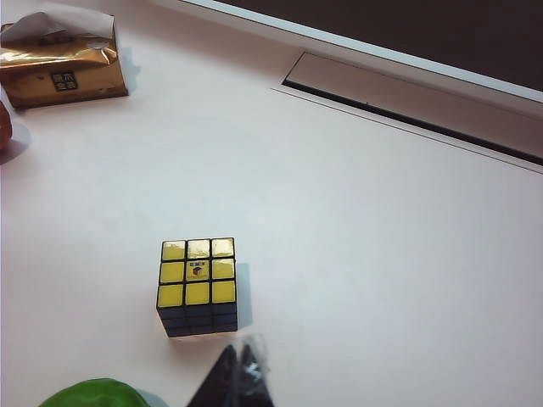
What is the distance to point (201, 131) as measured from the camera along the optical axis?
471 millimetres

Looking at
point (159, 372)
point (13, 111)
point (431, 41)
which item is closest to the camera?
point (159, 372)

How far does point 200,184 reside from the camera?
0.420 m

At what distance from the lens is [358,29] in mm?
568

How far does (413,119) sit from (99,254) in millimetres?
408

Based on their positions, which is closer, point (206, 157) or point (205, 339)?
point (205, 339)

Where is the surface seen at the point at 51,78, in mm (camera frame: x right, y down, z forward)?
(-263, -145, 453)

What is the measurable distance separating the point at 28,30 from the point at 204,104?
21.3 cm

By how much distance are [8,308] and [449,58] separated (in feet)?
1.959

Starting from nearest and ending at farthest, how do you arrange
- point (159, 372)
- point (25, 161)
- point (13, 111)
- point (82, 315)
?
point (159, 372)
point (82, 315)
point (25, 161)
point (13, 111)

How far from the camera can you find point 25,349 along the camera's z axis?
0.997 feet

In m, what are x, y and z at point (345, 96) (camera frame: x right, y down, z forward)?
(0.095, -0.146, 0.531)

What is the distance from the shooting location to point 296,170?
0.441 m

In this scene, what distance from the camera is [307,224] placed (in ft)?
1.303

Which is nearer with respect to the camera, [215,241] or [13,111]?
[215,241]

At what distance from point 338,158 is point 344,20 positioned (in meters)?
0.242

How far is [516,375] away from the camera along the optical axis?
0.318 meters

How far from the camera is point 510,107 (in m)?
0.541

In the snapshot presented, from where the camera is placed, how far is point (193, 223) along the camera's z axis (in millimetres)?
388

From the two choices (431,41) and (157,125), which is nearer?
(157,125)

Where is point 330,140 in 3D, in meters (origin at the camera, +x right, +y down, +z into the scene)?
(0.067, -0.076, 0.476)

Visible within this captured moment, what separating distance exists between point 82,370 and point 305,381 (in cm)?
17.2

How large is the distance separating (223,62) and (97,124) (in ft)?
0.657
